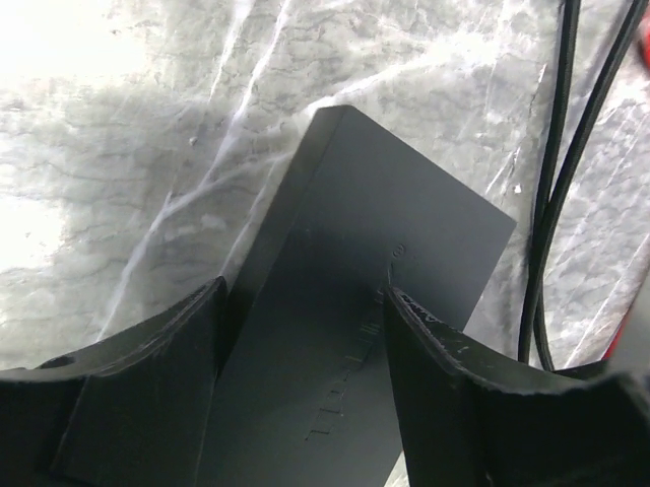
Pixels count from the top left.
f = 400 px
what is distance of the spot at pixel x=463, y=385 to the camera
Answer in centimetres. About 6.8 centimetres
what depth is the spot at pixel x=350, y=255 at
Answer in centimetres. About 14.1 centimetres
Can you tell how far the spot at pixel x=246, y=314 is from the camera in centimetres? About 13.3 centimetres
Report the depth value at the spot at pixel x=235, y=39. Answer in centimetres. About 13.1 centimetres
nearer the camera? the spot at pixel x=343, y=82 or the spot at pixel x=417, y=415 The spot at pixel x=417, y=415
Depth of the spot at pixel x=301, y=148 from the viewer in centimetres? About 14.9 centimetres
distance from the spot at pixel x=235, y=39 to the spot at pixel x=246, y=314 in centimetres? About 9.2 centimetres
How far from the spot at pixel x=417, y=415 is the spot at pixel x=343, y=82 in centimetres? About 11.9 centimetres
